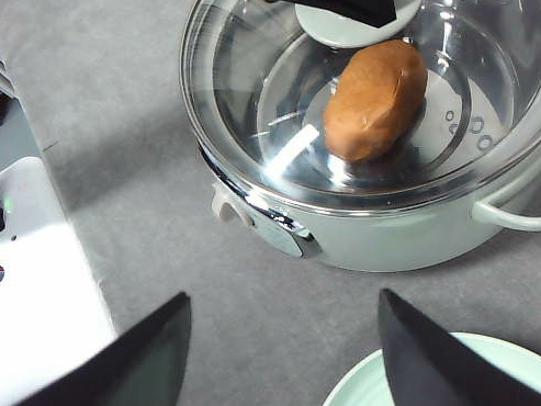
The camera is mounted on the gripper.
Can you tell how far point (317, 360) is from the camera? 36.9 cm.
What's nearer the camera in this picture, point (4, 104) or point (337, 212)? Point (337, 212).
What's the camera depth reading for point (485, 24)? 33.6 cm.
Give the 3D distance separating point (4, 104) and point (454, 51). 161.2 cm.
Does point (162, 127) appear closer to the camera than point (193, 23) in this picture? No.
